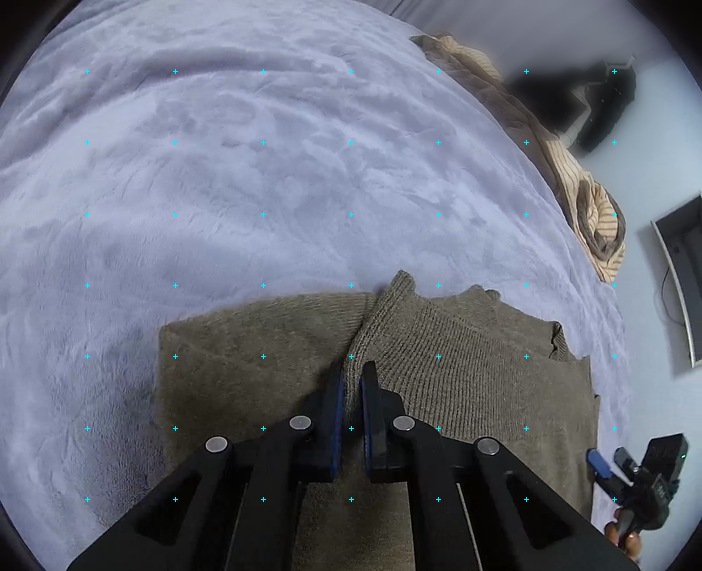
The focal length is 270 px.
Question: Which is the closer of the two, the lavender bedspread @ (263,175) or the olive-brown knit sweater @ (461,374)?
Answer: The lavender bedspread

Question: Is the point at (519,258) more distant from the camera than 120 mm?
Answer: Yep

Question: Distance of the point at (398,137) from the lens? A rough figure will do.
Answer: 203 mm

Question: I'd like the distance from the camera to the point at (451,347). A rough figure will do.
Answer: 155 mm

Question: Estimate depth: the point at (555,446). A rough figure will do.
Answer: 175 mm

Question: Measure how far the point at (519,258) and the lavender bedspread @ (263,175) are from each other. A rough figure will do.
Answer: 232 mm

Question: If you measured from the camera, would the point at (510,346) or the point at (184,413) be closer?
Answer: The point at (184,413)

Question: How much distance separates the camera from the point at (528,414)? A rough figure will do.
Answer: 171 mm

